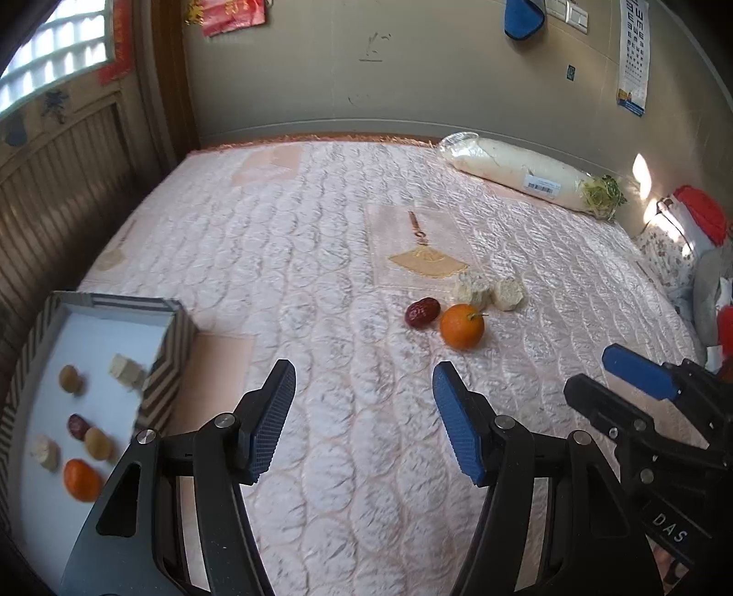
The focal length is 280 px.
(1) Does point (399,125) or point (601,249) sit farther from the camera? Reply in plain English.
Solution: I'd go with point (399,125).
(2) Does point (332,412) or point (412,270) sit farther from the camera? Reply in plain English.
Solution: I'd go with point (412,270).
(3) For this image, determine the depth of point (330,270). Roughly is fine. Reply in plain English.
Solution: That's 246 mm.
